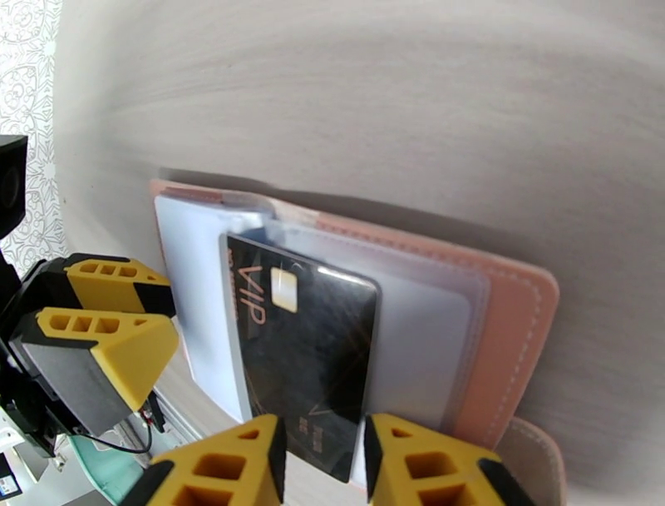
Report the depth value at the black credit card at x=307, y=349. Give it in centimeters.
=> 9.2 cm
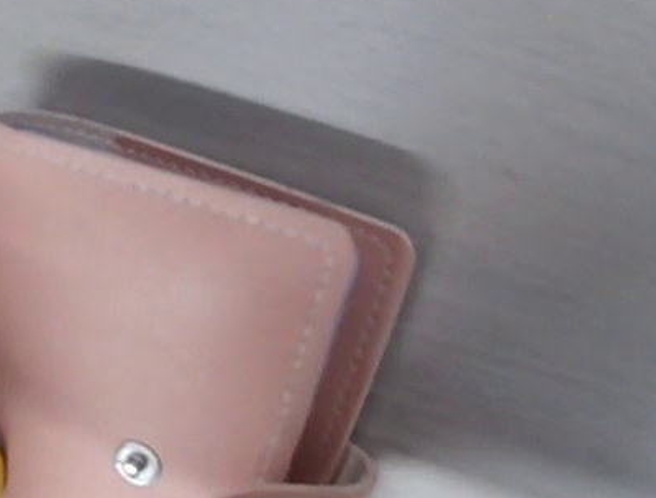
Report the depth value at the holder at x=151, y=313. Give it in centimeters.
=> 10.4 cm
